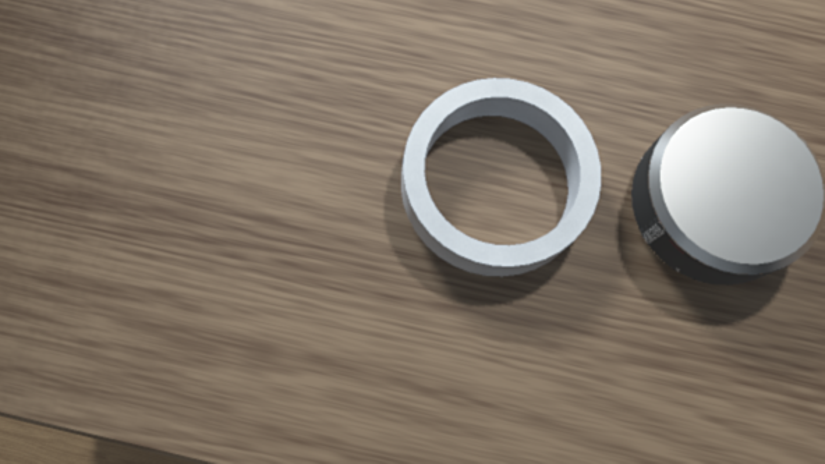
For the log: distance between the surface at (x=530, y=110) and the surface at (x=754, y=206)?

~11.5 centimeters

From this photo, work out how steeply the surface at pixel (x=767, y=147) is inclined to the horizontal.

~0°

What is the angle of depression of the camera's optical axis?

~75°

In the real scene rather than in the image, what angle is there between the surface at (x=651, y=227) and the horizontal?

~90°

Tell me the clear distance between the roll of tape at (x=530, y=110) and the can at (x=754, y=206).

~2.1 centimeters

